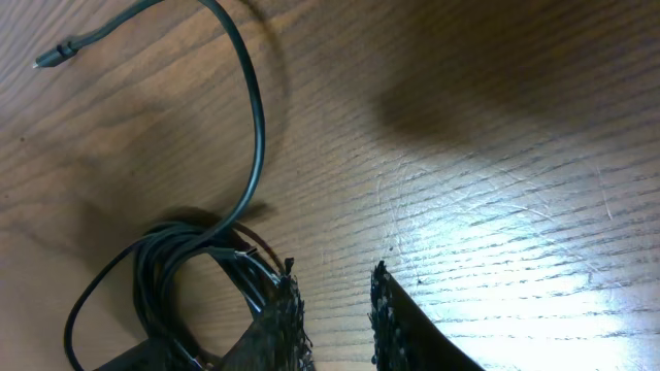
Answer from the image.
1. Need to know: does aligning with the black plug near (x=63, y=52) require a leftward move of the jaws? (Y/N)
Y
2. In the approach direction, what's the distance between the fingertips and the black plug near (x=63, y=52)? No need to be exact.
6in
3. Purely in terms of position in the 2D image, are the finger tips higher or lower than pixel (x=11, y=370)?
higher
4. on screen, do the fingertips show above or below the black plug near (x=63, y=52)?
below
